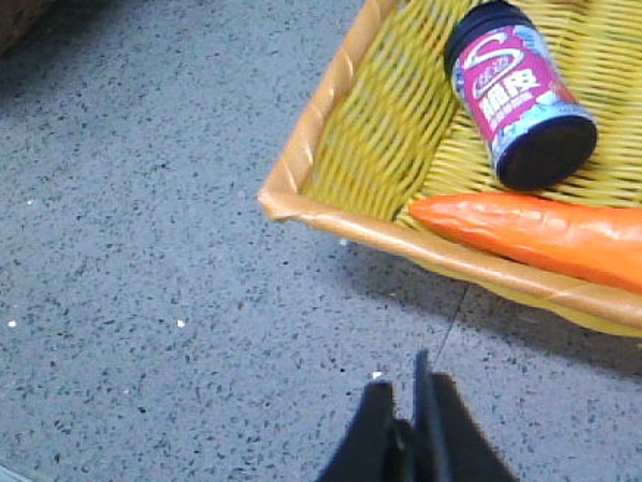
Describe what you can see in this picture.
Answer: A yellow woven basket with a tan rim sits on a speckled grey surface, holding a small container with a pink and blue label and an orange carrot-like item. A dark gripper pokes in at the bottom of the view, and part of a brown object shows in the top left corner.
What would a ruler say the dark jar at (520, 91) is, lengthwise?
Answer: 3.4 inches.
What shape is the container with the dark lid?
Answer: Roughly cylindrical
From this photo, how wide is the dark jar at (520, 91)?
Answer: 1.7 inches.
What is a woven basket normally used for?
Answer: It is normally used for holding or carrying things.
